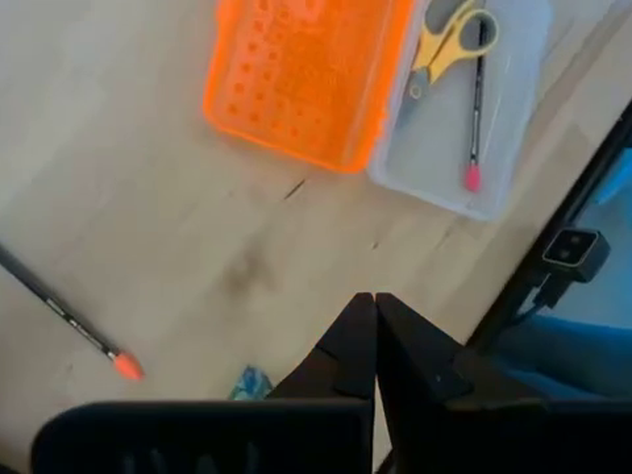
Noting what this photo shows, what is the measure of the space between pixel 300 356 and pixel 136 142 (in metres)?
0.214

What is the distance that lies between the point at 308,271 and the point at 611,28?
16.87 inches

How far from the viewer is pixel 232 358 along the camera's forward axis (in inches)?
13.66

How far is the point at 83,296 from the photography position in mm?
309

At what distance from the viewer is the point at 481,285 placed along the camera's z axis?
0.422 m

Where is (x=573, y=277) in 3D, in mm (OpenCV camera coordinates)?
(249, 39, 401)

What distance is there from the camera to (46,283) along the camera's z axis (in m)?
0.301

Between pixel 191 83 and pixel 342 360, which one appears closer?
pixel 342 360

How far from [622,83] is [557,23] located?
0.112m

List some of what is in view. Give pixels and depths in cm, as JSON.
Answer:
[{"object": "dark pencil", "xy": [30, 285], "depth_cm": 29.7}]

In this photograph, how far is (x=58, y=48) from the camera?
29.4 centimetres

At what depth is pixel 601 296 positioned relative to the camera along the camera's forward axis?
5.287 feet

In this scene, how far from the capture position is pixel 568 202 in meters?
0.448

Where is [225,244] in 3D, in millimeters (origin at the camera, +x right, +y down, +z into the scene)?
(-71, 6, 339)

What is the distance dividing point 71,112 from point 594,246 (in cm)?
45.5

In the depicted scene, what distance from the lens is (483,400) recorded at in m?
0.056

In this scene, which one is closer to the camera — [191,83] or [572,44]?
[191,83]

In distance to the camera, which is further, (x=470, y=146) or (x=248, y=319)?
(x=470, y=146)
